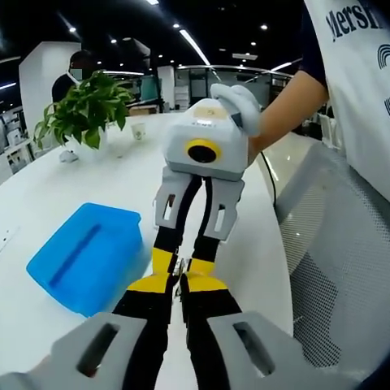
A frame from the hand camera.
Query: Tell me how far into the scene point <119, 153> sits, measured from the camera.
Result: 62.7 centimeters.
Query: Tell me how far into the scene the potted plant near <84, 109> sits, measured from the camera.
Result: 39.0 centimeters.
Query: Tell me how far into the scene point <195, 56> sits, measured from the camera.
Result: 447.0 centimeters.
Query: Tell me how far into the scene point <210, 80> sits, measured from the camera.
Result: 527.6 centimeters.
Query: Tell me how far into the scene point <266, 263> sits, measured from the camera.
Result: 23.1 centimeters.
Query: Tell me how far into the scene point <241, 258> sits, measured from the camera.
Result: 24.0 centimeters.
